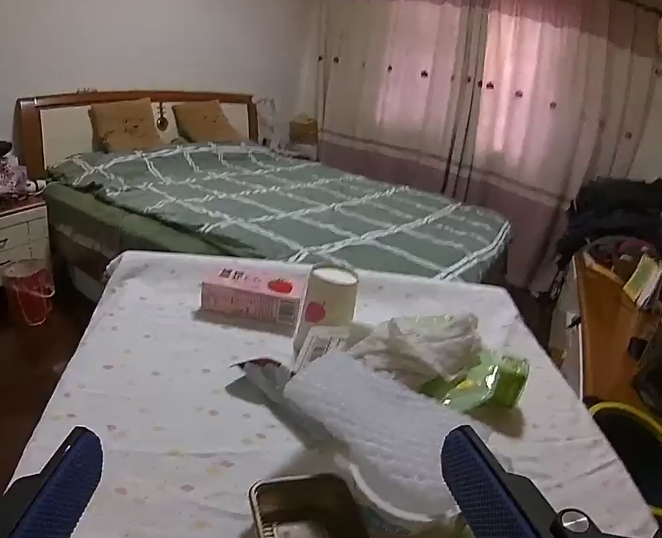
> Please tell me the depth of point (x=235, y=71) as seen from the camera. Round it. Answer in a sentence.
Point (x=235, y=71) has a depth from the camera of 3.0 m.
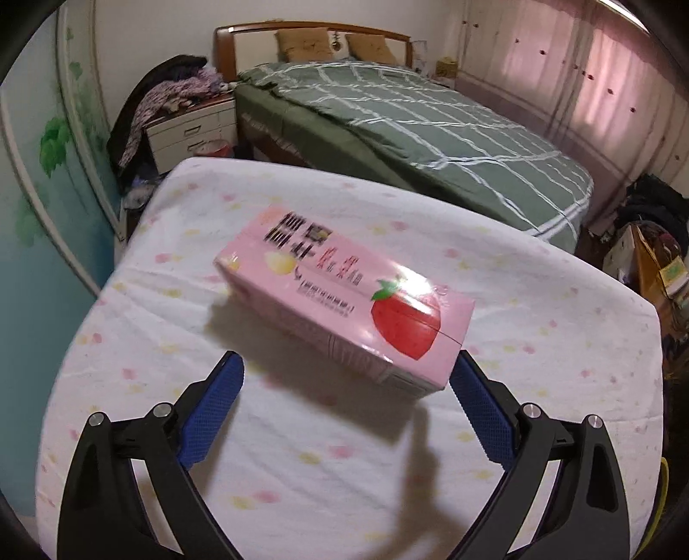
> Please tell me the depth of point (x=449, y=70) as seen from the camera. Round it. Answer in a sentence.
Point (x=449, y=70) has a depth from the camera of 2.1 m.
